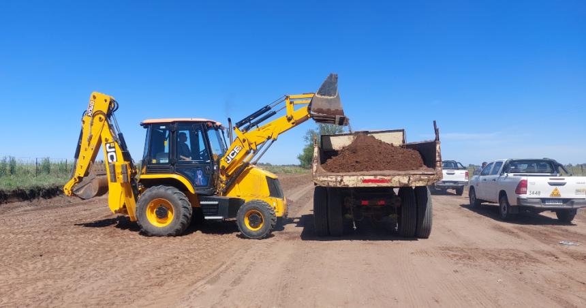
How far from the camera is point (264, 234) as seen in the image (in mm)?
8445

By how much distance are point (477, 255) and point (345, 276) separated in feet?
9.38

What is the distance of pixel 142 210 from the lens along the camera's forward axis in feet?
28.4

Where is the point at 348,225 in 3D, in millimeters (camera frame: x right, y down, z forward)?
(1457, 1885, 10070)

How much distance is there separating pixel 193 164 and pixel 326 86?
11.9 feet

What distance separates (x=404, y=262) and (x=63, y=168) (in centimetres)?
2405

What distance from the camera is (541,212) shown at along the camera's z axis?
13070 mm

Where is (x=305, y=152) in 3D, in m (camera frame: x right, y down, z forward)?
(2.30, -0.19, 70.12)

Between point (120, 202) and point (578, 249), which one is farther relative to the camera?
point (120, 202)

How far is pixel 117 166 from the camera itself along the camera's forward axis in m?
8.95

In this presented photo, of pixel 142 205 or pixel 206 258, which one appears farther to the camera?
pixel 142 205

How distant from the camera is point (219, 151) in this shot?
9.52 metres

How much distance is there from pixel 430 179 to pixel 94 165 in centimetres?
795

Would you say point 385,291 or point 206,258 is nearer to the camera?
point 385,291

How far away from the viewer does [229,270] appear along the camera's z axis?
233 inches

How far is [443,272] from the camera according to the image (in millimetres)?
5660

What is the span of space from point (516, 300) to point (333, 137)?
5.91 m

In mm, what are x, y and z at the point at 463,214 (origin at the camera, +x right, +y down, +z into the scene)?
(5566, 1997, 12570)

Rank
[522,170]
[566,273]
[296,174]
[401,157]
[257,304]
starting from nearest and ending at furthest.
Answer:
[257,304] < [566,273] < [401,157] < [522,170] < [296,174]

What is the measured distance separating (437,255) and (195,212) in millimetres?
6141

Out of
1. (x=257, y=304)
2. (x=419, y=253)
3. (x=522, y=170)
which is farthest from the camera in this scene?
(x=522, y=170)

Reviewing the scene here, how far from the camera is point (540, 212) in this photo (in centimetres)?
1264

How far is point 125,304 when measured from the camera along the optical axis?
14.7 ft
